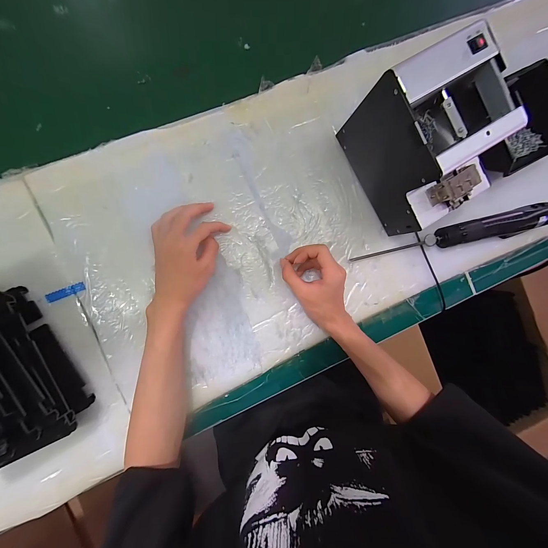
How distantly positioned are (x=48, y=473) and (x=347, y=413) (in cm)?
42.6

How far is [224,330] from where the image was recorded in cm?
37.7

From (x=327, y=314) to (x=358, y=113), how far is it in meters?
0.263

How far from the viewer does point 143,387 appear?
1.041 ft

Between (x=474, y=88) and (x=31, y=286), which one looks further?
(x=31, y=286)

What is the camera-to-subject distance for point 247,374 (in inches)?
14.98

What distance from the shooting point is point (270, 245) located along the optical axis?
0.385 meters

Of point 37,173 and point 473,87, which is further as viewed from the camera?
point 37,173

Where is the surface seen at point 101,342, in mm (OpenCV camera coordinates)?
(-239, 95, 349)

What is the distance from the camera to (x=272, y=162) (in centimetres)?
38.2

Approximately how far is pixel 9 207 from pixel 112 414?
31.4 cm

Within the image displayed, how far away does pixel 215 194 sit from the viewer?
1.234ft

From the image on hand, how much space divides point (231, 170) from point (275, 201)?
8.0 centimetres

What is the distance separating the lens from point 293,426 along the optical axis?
37.8 cm

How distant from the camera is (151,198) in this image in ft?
1.185

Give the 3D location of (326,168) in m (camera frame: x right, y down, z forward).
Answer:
(0.082, -0.164, 0.393)

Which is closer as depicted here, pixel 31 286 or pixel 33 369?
pixel 33 369

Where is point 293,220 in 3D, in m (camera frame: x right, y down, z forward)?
(0.030, -0.082, 0.390)

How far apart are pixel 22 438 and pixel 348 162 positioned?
517 mm

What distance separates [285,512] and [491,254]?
491mm

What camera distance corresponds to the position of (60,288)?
1.132 feet
